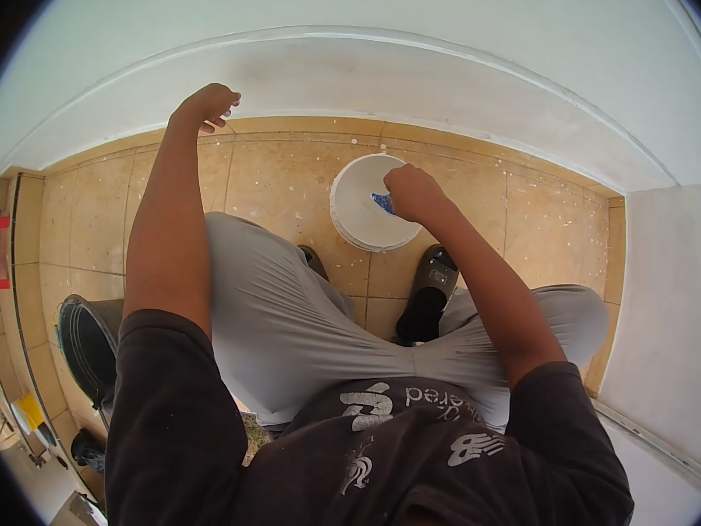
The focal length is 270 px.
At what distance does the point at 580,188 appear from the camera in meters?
0.696

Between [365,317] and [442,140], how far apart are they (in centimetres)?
51.1

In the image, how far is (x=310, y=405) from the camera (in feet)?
1.046

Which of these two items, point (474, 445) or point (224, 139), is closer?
point (474, 445)

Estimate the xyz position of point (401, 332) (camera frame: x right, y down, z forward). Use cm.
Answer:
(13.0, 17.8, 66.4)

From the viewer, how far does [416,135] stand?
2.020 feet

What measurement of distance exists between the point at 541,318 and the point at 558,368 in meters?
0.071

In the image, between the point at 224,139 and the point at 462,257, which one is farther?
the point at 224,139

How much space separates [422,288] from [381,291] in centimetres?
10.5

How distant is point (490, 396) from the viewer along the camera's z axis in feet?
1.150

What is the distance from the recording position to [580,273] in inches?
28.45

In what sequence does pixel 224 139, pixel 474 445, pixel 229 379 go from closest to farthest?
pixel 474 445, pixel 229 379, pixel 224 139

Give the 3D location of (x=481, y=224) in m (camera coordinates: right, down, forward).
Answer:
(0.368, -0.111, 0.695)

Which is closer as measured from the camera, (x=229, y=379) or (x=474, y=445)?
(x=474, y=445)

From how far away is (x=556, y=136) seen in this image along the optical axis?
485 mm

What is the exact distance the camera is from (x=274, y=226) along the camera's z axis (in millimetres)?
664

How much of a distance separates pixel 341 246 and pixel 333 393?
0.417 meters

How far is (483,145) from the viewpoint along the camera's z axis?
0.643 meters

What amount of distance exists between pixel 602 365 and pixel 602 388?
0.346 feet

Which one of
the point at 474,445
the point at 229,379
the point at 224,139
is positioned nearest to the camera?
the point at 474,445

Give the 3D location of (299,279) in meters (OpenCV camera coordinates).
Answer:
(-0.064, 0.021, 0.334)

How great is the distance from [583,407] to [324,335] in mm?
312

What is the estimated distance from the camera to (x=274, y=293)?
298 millimetres
